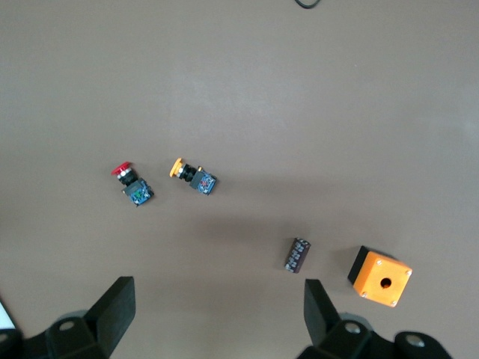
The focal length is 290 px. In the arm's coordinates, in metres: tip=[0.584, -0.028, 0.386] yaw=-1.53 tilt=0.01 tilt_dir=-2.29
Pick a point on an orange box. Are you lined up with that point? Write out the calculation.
Orange box: at (378, 276)
Going straight down, the gripper lands at: (231, 186)
Gap right in the image ≈ 0.261 m
Gap up in the image ≈ -0.159 m
Image right, in the arm's axes = (cos(yaw), sin(yaw)) = (cos(-1.53), sin(-1.53)) = (0.041, -0.999)
Image up, in the arm's axes = (-sin(yaw), cos(yaw)) = (0.999, 0.041)
Move = gap right * image right + gap up * image up = 0.261 * (0.041, -0.999) + (-0.159) * (0.999, 0.041) = (-0.148, -0.267) m
New position = tip + move = (0.584, -0.028) + (-0.148, -0.267) = (0.436, -0.295) m
Distance to move = sqrt((-0.148)^2 + (-0.267)^2) = 0.305 m
Lined up (within 0.02 m)? 0.305 >= 0.02, so no
